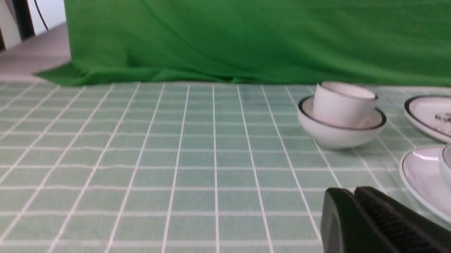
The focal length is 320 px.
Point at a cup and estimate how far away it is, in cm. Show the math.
Position in the image: (345, 102)
Endpoints: (314, 99), (372, 110)
Size in pixels = √((372 − 314)² + (110 − 99)²) = 59 px
Actual size ≈ 7.2 cm
Distance = focal length × actual size / size in pixels = 320 × 7.2 / 59 = 39.1 cm
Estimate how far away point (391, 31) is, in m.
0.622
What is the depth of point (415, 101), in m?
0.552
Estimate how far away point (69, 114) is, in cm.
49.6
